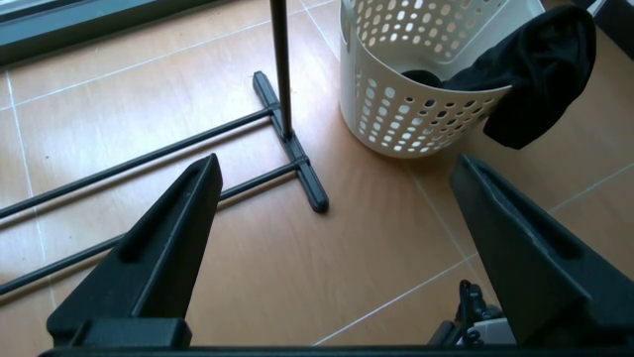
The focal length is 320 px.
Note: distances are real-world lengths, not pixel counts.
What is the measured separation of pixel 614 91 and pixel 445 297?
2.482 feet

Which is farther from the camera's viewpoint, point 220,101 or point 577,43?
point 220,101

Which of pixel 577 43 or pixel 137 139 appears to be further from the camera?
pixel 137 139

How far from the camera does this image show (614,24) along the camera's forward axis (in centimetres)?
90.0

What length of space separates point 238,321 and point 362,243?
288 mm

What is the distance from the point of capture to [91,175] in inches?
27.36

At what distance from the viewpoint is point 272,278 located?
64.3 centimetres

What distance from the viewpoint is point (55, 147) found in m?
0.713

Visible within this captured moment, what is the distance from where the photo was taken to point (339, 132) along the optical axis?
0.771 m

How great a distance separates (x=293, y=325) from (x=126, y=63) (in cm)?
73.4

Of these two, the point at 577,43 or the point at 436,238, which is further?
the point at 436,238

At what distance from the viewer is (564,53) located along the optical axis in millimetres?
487

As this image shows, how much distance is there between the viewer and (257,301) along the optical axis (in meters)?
0.625

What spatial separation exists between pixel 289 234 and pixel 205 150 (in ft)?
0.892

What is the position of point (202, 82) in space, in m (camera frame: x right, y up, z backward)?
(-0.275, 0.236, -0.794)

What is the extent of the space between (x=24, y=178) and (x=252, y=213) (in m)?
0.495

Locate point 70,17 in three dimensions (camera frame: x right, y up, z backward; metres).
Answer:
(-0.591, 0.392, -0.778)

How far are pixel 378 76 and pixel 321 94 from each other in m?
0.314

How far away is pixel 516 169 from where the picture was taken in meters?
0.769

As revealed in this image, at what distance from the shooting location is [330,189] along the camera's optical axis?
2.358ft

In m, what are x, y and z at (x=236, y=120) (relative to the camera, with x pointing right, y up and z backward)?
(-0.177, 0.132, -0.735)
